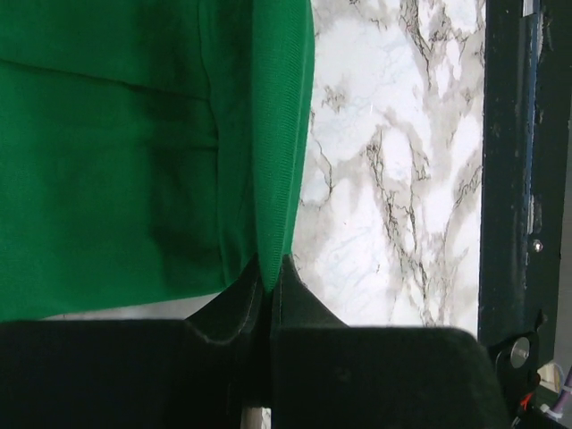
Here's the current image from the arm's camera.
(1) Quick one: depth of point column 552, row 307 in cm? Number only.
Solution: 36
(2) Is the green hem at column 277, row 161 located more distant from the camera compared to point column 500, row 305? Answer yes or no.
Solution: no
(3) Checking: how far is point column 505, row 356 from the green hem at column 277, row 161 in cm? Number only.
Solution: 34
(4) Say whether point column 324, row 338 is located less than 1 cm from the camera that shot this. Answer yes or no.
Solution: no
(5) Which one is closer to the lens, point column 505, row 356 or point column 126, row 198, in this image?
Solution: point column 126, row 198
